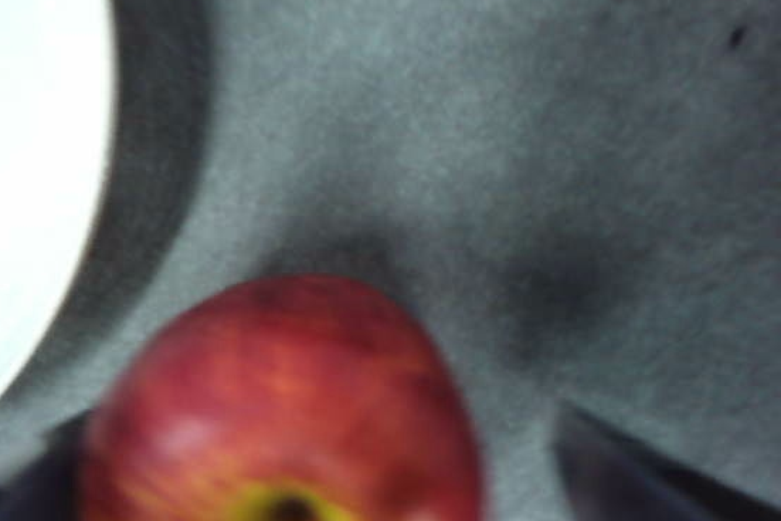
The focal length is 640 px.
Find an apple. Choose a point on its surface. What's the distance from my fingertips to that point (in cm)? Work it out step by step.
Where the fingertips would meet: at (338, 417), depth ≈ 13.4 cm
Apple: at (281, 450), depth ≈ 9.2 cm
Forward = object depth - fingertip depth = 9.2 - 13.4 = -4.2 cm
Right of the fingertips ≈ -0.8 cm
Down from the fingertips ≈ -0.3 cm
Distance = √(forward² + right² + down²) = √((-4.2)² + (-0.8)² + (-0.3)²) = 4.3 cm
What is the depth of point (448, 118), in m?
0.144
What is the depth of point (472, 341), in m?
0.150
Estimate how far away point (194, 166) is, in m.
0.152
